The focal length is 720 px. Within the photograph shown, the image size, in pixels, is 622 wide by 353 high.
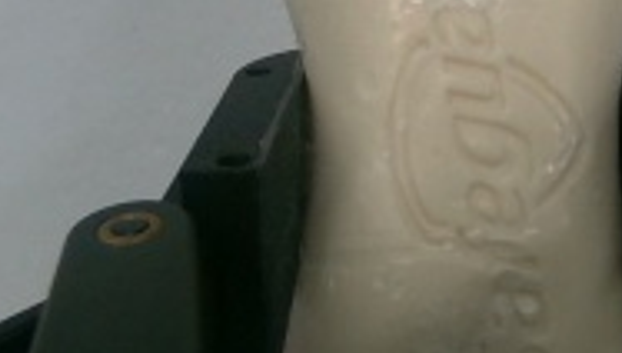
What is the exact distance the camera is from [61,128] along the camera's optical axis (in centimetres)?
15.8

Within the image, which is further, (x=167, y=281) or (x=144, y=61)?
(x=144, y=61)

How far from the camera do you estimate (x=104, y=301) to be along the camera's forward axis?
0.066m

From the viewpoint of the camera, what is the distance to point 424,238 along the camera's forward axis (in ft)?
0.249

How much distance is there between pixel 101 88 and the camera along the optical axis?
15.8 centimetres

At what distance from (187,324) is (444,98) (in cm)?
3.4

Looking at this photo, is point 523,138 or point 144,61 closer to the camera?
point 523,138

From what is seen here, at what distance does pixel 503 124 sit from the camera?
74mm

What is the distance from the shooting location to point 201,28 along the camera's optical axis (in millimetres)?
156

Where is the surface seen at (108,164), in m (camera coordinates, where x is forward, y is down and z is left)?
(0.156, -0.003, 0.041)

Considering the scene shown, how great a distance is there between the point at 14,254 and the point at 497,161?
0.116m

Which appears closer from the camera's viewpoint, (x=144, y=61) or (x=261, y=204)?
(x=261, y=204)

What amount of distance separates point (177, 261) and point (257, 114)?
2.2 centimetres

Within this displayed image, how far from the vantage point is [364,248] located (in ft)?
0.257

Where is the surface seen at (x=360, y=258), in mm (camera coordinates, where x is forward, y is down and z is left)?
(78, 9, -6)

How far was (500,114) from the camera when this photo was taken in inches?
2.93

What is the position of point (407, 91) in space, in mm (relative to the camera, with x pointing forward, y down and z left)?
(75, -9, -10)

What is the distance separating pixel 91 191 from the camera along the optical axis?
15.7 cm

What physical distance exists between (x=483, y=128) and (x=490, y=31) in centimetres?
1.0

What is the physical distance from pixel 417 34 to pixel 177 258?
0.032 meters
